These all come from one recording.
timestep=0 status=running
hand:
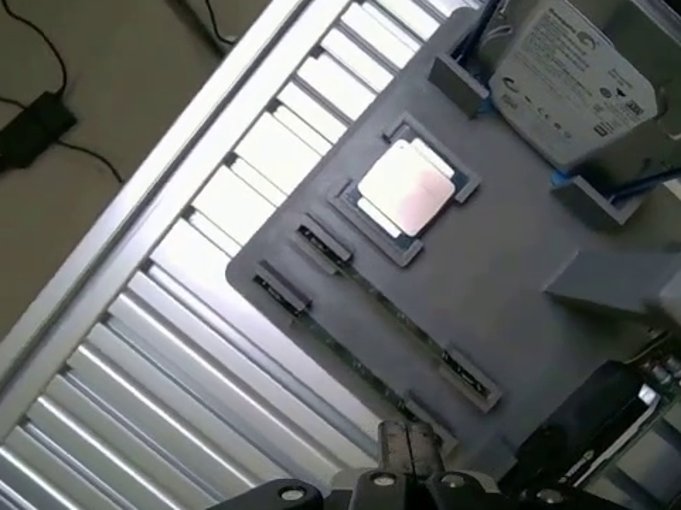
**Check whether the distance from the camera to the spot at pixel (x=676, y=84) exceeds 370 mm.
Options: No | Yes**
No

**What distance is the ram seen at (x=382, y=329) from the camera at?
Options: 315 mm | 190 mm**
315 mm

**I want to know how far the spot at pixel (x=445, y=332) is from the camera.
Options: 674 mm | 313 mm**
313 mm

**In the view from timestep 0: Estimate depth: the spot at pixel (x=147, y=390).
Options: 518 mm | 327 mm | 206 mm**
327 mm

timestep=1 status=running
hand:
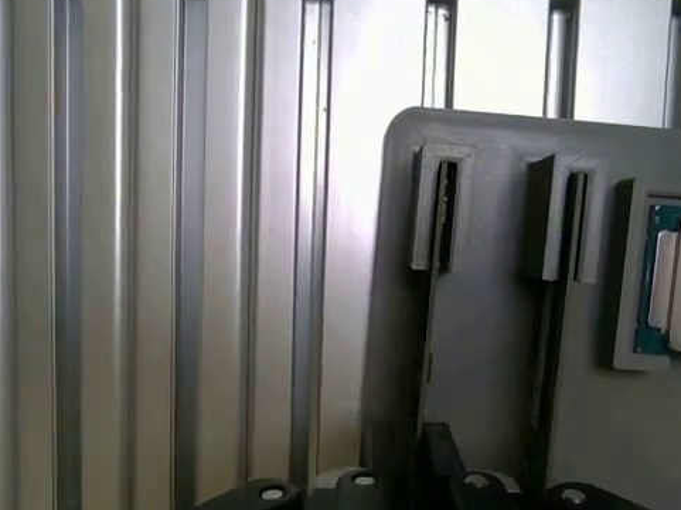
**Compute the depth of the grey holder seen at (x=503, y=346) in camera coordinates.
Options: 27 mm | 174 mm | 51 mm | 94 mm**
174 mm

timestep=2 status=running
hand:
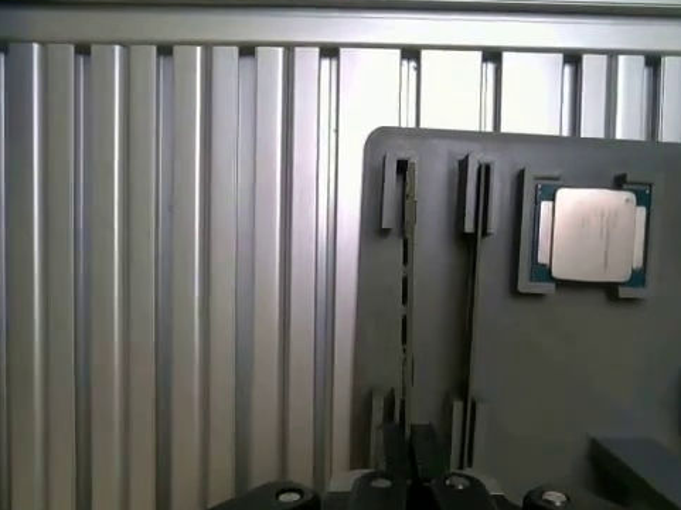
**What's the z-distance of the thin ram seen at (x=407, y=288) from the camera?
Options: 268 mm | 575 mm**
268 mm

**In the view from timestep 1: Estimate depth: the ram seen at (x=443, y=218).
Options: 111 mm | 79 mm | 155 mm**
155 mm

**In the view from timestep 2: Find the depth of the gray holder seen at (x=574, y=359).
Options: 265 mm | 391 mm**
265 mm

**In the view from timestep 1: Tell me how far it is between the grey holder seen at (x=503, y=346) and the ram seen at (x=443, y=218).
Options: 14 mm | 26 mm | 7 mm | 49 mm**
49 mm

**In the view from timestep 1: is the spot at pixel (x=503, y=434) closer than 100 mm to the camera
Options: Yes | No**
No

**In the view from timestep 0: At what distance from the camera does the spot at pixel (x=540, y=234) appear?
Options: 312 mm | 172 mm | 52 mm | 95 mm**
312 mm

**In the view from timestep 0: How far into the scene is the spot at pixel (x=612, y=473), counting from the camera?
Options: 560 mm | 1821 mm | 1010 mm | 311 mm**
311 mm

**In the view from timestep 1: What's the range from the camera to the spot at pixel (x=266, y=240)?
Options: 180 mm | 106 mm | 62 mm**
180 mm

